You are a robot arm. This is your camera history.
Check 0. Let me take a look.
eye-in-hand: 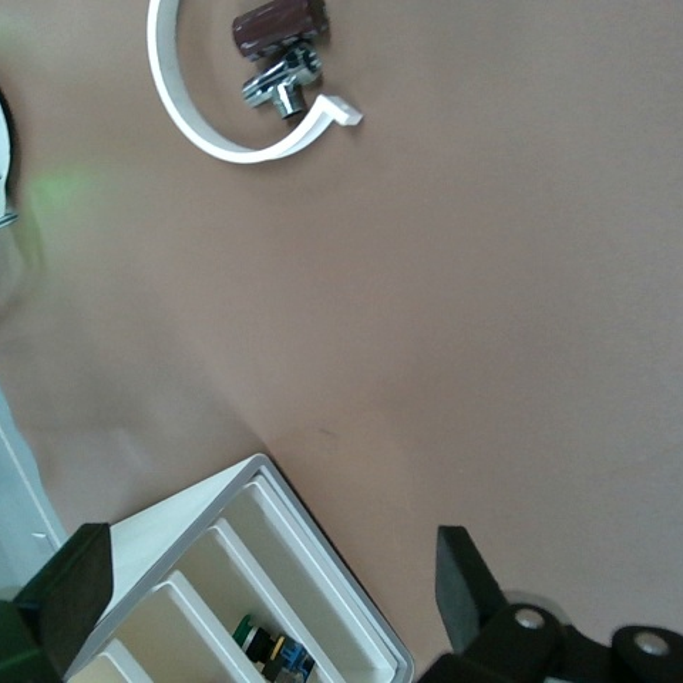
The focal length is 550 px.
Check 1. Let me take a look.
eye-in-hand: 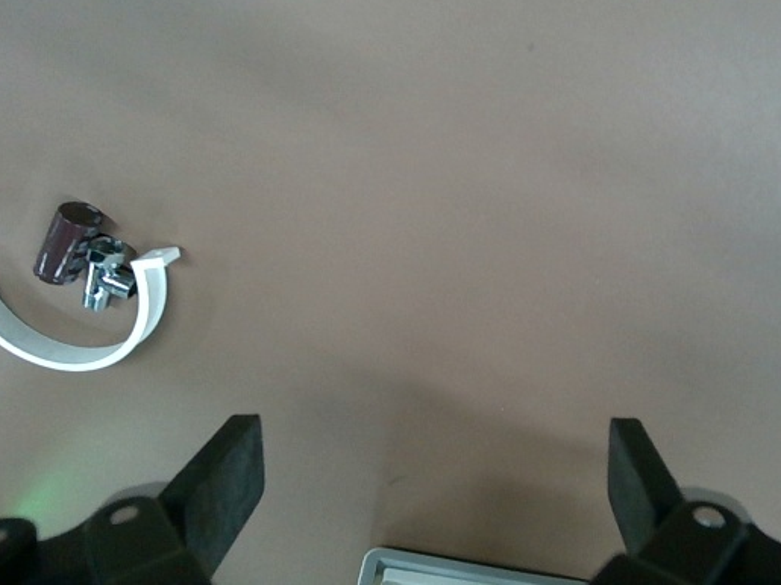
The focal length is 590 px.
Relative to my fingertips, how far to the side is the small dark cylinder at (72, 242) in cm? 28.6 left
